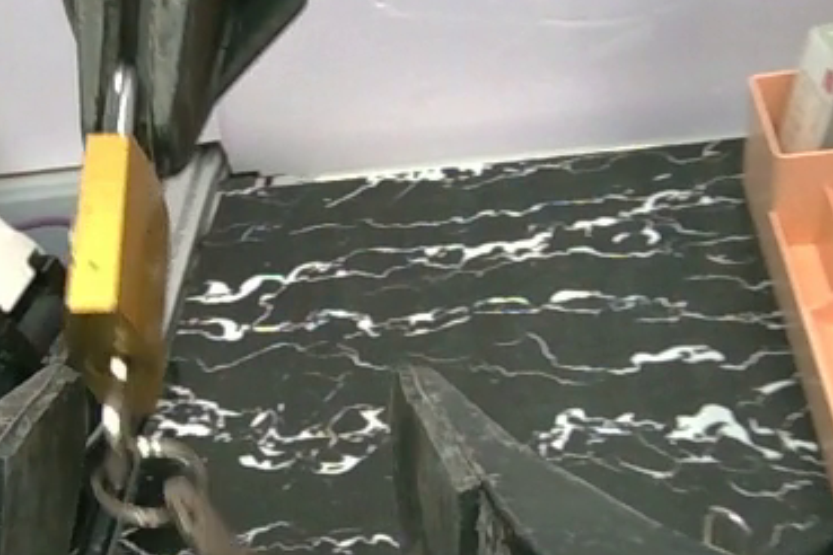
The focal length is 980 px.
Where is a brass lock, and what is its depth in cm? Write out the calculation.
Position in the image: (120, 231)
Edges: (114, 402), (120, 133)
Apparent span = √((120 - 114)² + (402 - 133)²) = 269 px
Physical span ≈ 4.1 cm
Distance from the camera = focal length · physical span / apparent span = 980 · 4.1 / 269 = 14.9 cm
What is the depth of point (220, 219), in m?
0.814
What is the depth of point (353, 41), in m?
0.778
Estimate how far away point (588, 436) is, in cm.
58.0
